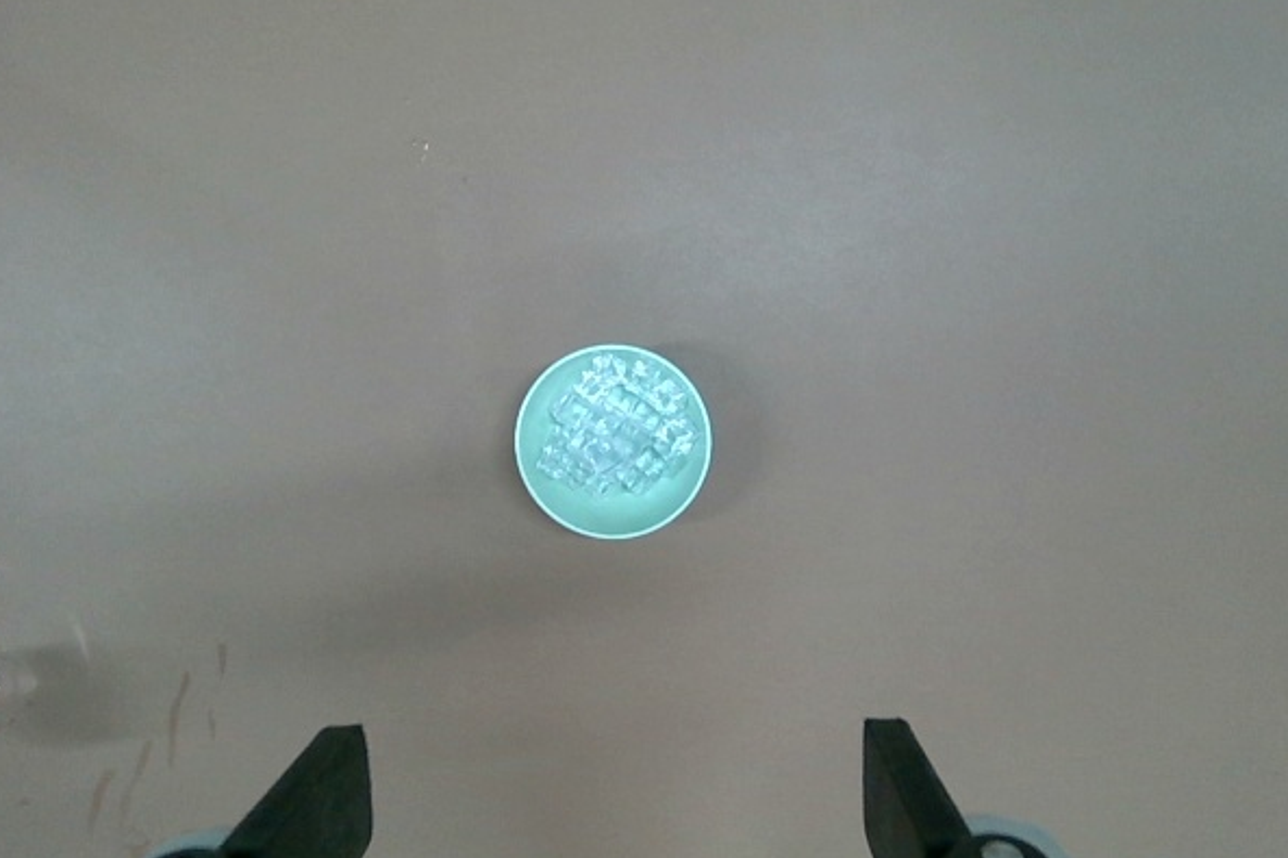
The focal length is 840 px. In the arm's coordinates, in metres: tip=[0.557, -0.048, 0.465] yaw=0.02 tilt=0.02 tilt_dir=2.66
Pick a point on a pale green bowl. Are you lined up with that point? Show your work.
Pale green bowl: at (620, 515)
Spot straight below the gripper: (659, 449)
Offset right in the picture ≈ -0.029 m
Offset up in the picture ≈ -0.046 m
Picture right, in the arm's axes = (cos(yaw), sin(yaw)) = (cos(0.02), sin(0.02)) = (1.000, 0.020)
Picture up, in the arm's axes = (-sin(yaw), cos(yaw)) = (-0.020, 1.000)
Move = offset right × picture right + offset up × picture up = -0.029 × (1.000, 0.020) + (-0.046) × (-0.020, 1.000) = (-0.028, -0.047) m
Goal = tip + move = (0.557, -0.048) + (-0.028, -0.047) = (0.529, -0.095) m
Length of the move = √((-0.028)² + (-0.047)²) = 0.055 m
Lined up (within 0.02 m)? 0.055 ≥ 0.02, so no
